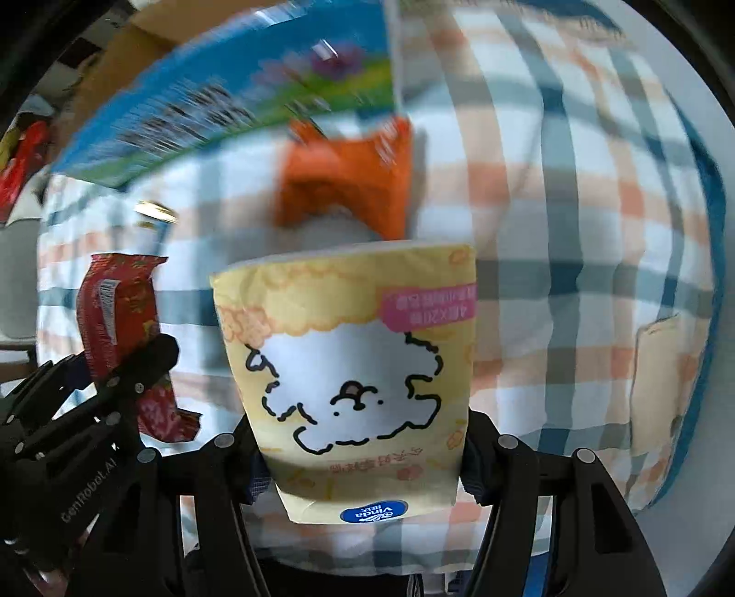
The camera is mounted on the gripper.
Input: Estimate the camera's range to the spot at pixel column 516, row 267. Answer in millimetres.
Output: 185 mm.
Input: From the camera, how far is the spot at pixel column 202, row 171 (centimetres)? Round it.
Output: 21 cm.
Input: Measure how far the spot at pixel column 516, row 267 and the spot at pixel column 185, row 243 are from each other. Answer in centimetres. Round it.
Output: 28 cm.
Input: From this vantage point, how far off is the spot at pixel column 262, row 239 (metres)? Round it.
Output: 0.21 m.
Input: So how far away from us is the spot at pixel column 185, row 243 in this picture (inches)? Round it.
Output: 9 in.
